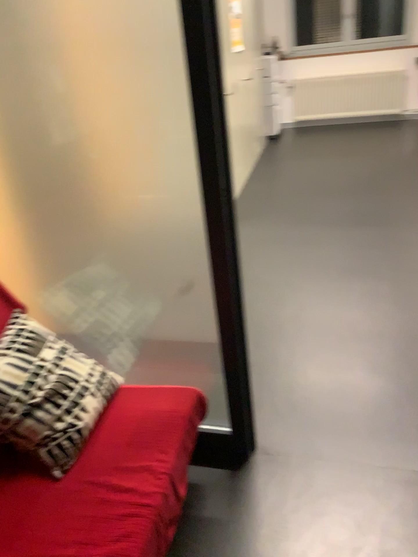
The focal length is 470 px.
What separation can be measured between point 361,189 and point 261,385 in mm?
2818

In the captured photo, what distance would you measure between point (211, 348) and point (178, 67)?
1010 mm

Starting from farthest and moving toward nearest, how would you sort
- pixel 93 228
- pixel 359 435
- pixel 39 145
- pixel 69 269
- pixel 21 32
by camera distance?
pixel 359 435 > pixel 69 269 > pixel 93 228 > pixel 39 145 > pixel 21 32

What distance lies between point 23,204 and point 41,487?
0.89 metres

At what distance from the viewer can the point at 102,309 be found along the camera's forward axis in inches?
69.4

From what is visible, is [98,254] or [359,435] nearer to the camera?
[98,254]

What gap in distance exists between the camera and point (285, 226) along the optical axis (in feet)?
12.3

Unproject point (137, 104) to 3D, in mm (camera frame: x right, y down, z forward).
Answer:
(-198, -469, 1300)

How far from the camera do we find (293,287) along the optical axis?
2.88 m

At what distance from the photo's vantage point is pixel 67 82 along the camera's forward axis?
4.33 ft

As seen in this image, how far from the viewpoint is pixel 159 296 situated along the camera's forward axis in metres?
1.66

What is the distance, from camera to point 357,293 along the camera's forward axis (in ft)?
8.98

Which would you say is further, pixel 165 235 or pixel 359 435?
pixel 359 435

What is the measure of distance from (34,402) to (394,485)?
123 centimetres

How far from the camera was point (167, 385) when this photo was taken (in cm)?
170

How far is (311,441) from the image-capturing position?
1.82m

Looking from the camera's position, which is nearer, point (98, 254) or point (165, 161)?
point (165, 161)

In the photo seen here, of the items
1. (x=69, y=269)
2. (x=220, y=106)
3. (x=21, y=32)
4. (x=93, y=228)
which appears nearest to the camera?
(x=220, y=106)

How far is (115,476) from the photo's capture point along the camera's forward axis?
4.34ft

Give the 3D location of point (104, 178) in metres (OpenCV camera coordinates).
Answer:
(-0.32, -0.29, 1.44)

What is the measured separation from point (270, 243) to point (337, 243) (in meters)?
0.49

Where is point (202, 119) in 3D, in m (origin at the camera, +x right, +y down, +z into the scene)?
(-0.01, -0.41, 1.25)

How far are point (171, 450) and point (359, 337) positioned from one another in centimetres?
133
